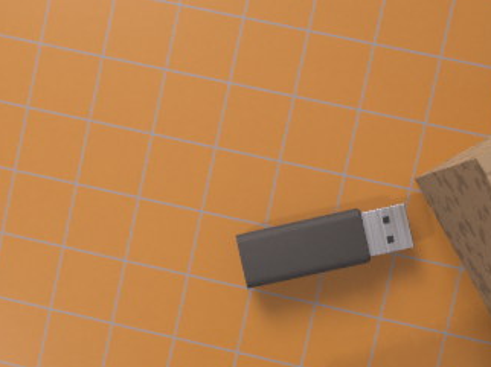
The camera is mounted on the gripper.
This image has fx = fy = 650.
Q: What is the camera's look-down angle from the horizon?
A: 85 degrees
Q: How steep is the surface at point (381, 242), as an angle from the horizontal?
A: 0 degrees
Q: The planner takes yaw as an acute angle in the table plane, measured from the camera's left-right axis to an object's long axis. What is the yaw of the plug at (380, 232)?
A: 13 degrees
